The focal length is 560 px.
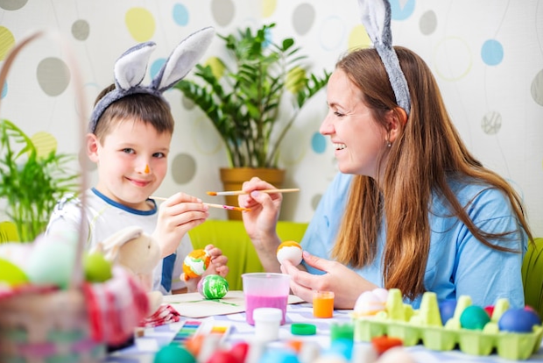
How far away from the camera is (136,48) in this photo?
5.24ft

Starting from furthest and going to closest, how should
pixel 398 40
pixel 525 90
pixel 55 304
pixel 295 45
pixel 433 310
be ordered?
pixel 295 45, pixel 398 40, pixel 525 90, pixel 433 310, pixel 55 304

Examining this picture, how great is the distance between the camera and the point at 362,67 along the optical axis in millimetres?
1750

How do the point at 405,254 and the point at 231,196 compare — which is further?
the point at 231,196

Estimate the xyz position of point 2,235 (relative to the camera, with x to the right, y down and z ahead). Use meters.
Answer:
(-0.87, 0.17, 1.81)

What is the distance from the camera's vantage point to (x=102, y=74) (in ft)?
7.67

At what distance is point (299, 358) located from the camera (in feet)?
2.75

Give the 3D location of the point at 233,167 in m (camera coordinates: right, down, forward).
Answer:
(-0.19, -0.07, 2.79)

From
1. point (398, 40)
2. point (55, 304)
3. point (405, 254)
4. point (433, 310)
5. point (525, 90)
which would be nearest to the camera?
point (55, 304)

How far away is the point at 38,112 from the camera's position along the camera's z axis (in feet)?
6.97

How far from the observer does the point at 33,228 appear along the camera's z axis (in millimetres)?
898

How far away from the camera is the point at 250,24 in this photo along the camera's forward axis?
2972mm

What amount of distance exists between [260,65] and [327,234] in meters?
1.00

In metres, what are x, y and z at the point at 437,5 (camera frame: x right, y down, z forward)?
(0.68, -0.72, 2.29)

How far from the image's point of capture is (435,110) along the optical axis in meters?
1.74

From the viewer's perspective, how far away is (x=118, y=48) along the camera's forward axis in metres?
2.40

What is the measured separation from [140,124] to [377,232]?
84cm

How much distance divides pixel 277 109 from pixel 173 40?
633mm

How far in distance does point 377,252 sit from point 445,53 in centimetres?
97

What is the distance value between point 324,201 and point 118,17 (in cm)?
119

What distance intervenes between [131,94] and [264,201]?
56 centimetres

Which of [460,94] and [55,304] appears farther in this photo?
[460,94]
